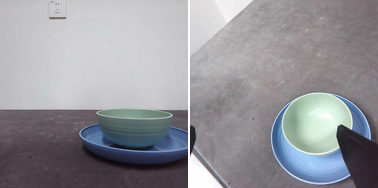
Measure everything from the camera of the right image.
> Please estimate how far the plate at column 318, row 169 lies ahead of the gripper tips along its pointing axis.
186 mm ahead.
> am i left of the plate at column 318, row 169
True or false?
true
